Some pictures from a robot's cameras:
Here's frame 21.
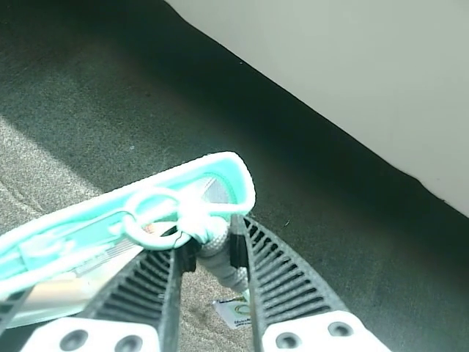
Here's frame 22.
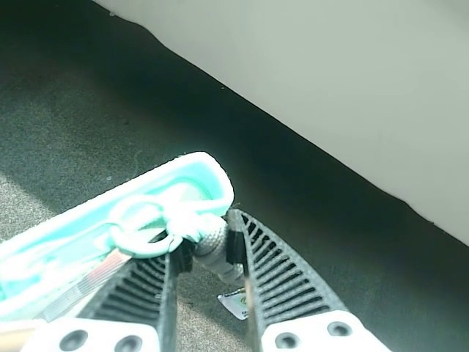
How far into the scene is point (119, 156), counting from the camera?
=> 0.293 m
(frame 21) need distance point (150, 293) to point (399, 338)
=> 0.316 m
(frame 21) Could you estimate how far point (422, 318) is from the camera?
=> 0.338 m
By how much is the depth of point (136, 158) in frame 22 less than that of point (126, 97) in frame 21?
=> 0.076 m
